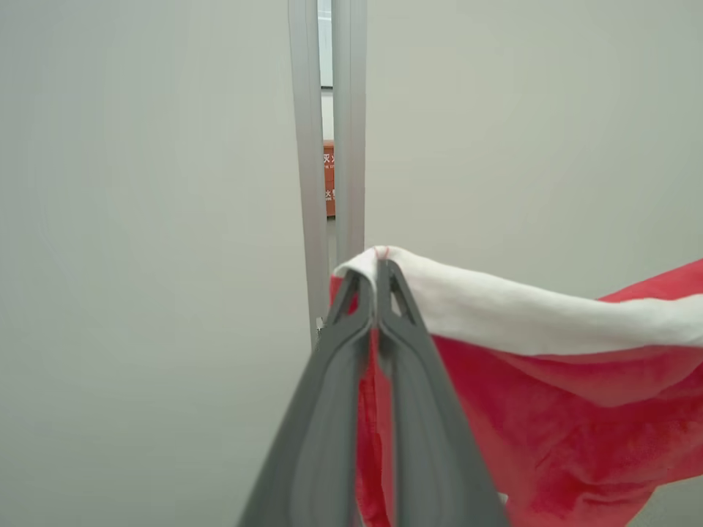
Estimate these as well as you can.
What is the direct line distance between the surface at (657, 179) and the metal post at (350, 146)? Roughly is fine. My estimate is 0.60 metres.
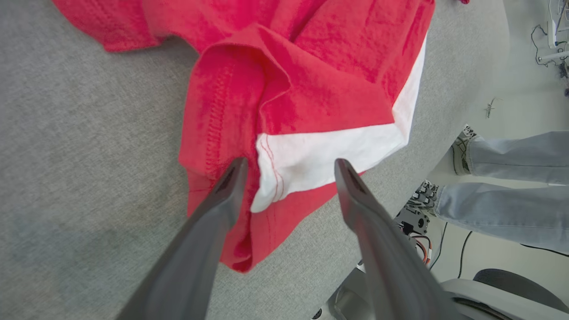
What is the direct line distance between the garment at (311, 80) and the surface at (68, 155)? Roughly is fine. My estimate is 0.13 metres.
